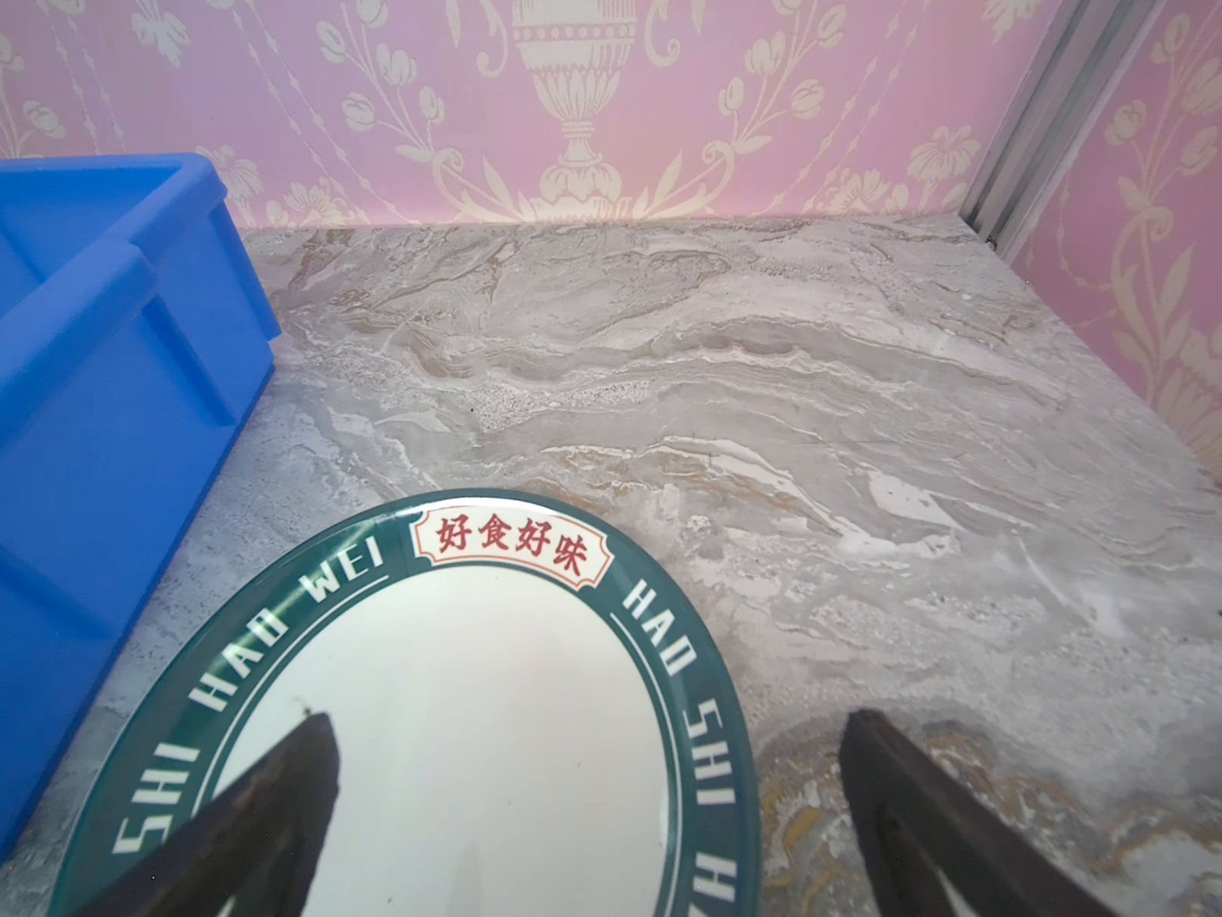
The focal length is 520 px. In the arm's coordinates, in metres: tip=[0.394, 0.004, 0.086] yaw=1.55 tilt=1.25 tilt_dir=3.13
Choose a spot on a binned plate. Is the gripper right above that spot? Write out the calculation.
Binned plate: at (503, 657)
Where the gripper would land: (589, 830)
Offset right in the picture ~ -0.029 m
Offset up in the picture ~ 0.046 m
Picture right, in the arm's axes = (cos(yaw), sin(yaw)) = (cos(1.55), sin(1.55)) = (0.021, 1.000)
Picture up, in the arm's axes = (-sin(yaw), cos(yaw)) = (-1.000, 0.021)
Move = offset right * picture right + offset up * picture up = -0.029 * (0.021, 1.000) + 0.046 * (-1.000, 0.021) = (-0.047, -0.028) m
New position = tip + move = (0.394, 0.004) + (-0.047, -0.028) = (0.347, -0.024) m
Distance to move = sqrt((-0.047)**2 + (-0.028)**2) = 0.055 m
Lined up (within 0.02 m)? 0.055 >= 0.02, so no
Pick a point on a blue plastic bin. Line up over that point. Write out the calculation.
Blue plastic bin: at (60, 313)
Where the gripper would land: (589, 830)
Offset right in the picture ~ -0.148 m
Offset up in the picture ~ 0.100 m
Picture right, in the arm's axes = (cos(yaw), sin(yaw)) = (cos(1.55), sin(1.55)) = (0.021, 1.000)
Picture up, in the arm's axes = (-sin(yaw), cos(yaw)) = (-1.000, 0.021)
Move = offset right * picture right + offset up * picture up = -0.148 * (0.021, 1.000) + 0.100 * (-1.000, 0.021) = (-0.103, -0.146) m
New position = tip + move = (0.394, 0.004) + (-0.103, -0.146) = (0.291, -0.142) m
Distance to move = sqrt((-0.103)**2 + (-0.146)**2) = 0.179 m
Lined up before the move (within 0.02 m)? 0.179 >= 0.02, so no
